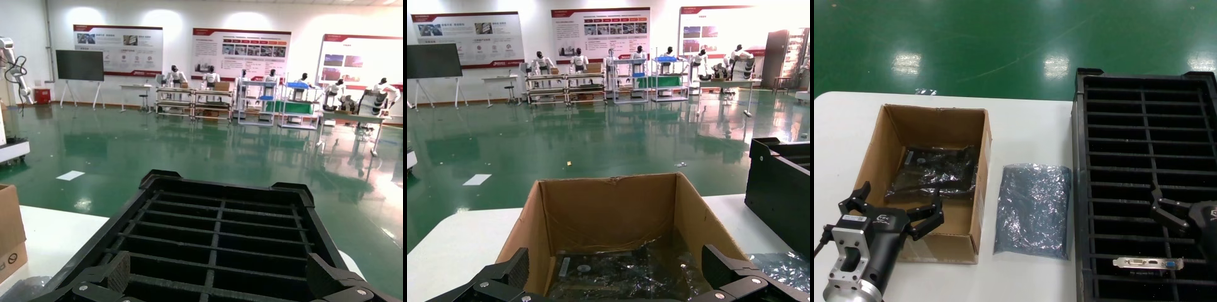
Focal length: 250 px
- Work out how far the shiny bagged board at [624, 276] is from the camera's viewpoint.
- 1.2 ft
- Work out how far the open box at [615, 237] is from the shiny bagged board at [624, 276].
- 0.3 ft
- What's the distance to the open box at [615, 237] from the camera position?
- 1.5 ft
